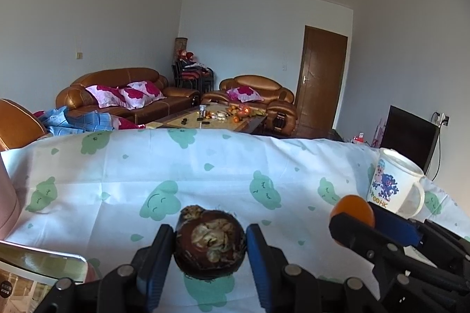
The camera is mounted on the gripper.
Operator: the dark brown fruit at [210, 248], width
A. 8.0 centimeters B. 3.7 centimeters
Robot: B.
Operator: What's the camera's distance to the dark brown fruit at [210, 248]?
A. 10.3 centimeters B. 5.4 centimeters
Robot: A.
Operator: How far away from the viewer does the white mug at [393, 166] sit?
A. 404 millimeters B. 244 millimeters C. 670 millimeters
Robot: B.
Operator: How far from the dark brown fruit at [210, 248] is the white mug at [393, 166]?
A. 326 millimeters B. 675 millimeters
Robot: A.
